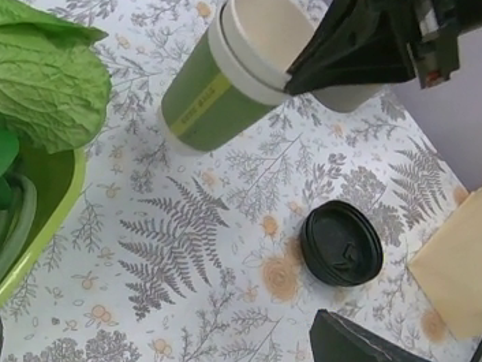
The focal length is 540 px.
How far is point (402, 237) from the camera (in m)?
0.641
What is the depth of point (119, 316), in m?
0.442
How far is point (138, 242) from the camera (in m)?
0.472
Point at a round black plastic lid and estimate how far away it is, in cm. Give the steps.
Location: (340, 242)
Edges: (330, 203), (351, 286)
Size in the image = √((351 − 330)² + (286 − 203)²) = 86 px
Actual size ≈ 9.2 cm
Distance = focal length × actual size / size in the image = 540 × 9.2 / 86 = 57.8 cm
